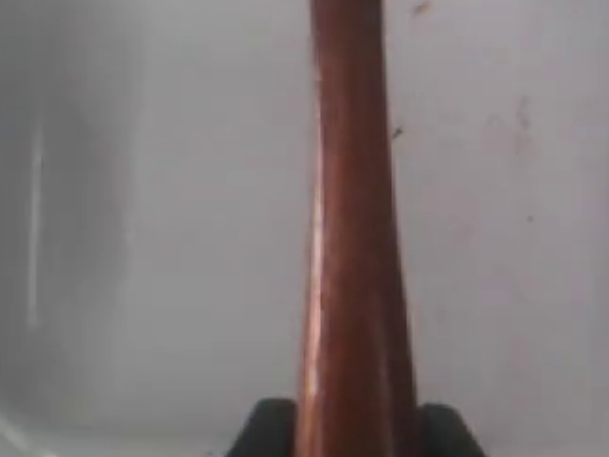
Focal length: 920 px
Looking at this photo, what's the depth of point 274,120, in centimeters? Approx. 22.6 cm
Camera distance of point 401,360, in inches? Approx. 4.0 in
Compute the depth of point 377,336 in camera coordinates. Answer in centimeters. Approx. 10.0 cm
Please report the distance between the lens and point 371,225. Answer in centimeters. Approx. 10.3 cm
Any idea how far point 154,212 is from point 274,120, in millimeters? Approx. 36 mm
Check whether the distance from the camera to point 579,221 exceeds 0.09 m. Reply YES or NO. YES
